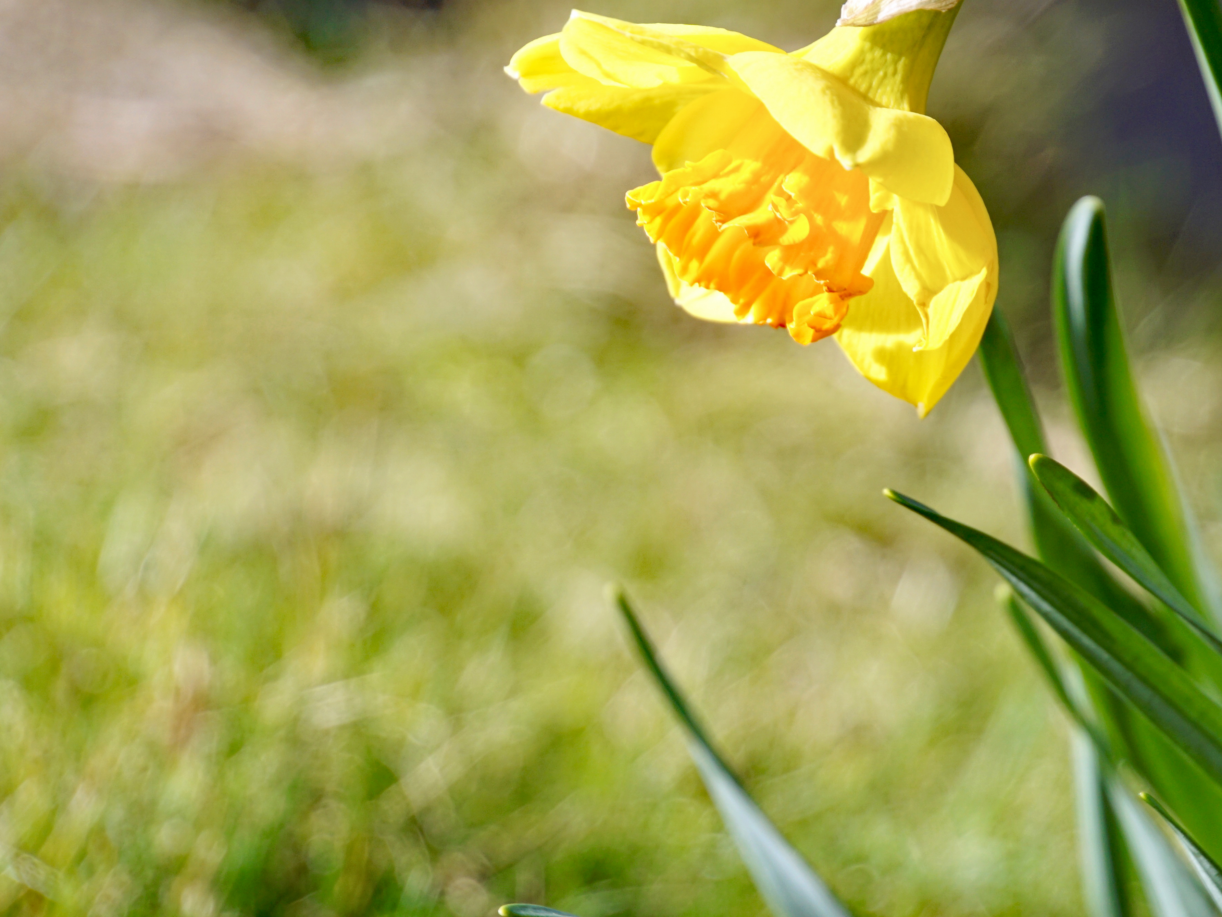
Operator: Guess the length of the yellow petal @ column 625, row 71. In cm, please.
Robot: 3.4 cm
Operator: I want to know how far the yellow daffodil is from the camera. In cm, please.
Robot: 20.0 cm
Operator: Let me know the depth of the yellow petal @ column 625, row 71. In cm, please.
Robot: 21.3 cm
